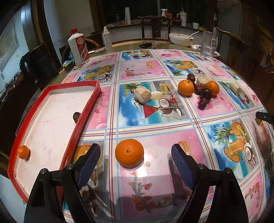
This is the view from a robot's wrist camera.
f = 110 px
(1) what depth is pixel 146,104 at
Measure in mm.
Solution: The camera sees pixel 146,104 at a depth of 202 millimeters.
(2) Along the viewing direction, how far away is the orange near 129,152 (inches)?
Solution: From the viewpoint of this photo, the orange near 129,152 is 4.5 inches away.
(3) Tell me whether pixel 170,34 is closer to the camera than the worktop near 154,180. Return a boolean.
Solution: false
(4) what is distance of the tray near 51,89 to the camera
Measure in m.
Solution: Along the camera's viewing axis, the tray near 51,89 is 0.244 meters out.
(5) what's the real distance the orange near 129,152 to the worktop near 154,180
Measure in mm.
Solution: In the real scene, the orange near 129,152 and the worktop near 154,180 are separated by 52 millimeters, point to point.
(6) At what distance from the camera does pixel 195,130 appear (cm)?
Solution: The camera sees pixel 195,130 at a depth of 15.7 centimeters.
